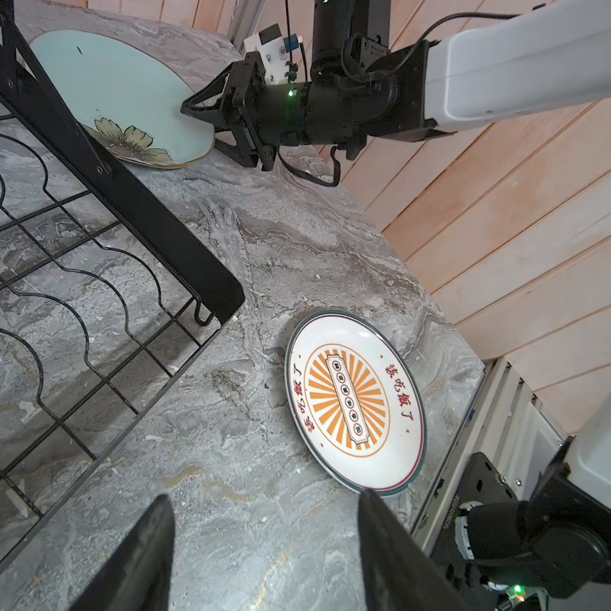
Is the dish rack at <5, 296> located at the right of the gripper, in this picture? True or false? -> False.
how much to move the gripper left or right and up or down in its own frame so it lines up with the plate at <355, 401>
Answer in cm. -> The gripper should go 9.7 cm to the right and 15.0 cm down.
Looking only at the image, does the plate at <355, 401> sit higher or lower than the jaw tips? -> The plate at <355, 401> is higher in the image.
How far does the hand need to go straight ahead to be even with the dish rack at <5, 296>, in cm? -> The dish rack at <5, 296>: 16.9 cm.
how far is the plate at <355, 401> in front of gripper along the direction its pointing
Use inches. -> Around 8.7 in to go.
